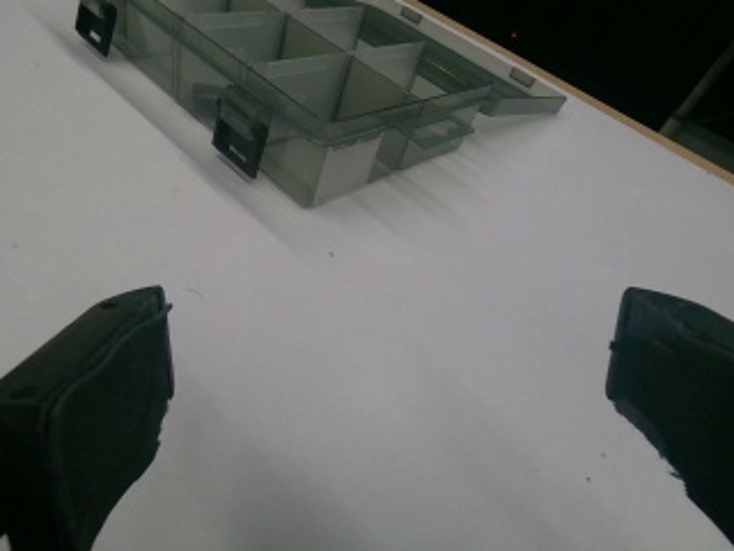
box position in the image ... 308,79
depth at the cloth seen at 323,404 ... Not in this picture
